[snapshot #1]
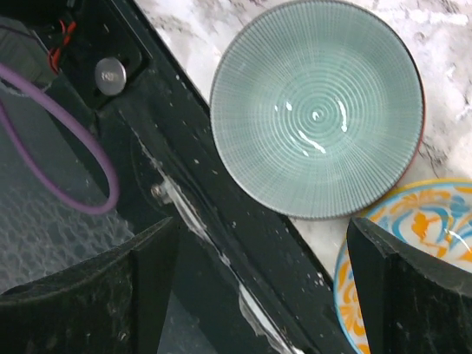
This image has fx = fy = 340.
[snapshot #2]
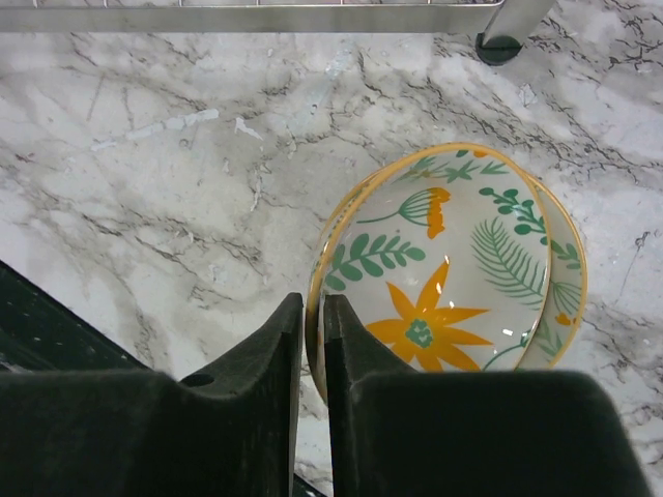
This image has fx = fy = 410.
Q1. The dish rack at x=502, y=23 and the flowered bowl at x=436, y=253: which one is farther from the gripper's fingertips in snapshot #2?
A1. dish rack

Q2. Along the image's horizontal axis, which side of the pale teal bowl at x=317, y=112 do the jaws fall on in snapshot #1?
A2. left

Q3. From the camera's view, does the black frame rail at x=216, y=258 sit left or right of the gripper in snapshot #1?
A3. left

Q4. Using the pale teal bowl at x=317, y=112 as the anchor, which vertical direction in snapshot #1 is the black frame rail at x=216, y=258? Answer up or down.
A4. down

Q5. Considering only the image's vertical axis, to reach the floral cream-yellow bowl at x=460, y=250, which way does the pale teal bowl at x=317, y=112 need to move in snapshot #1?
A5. down

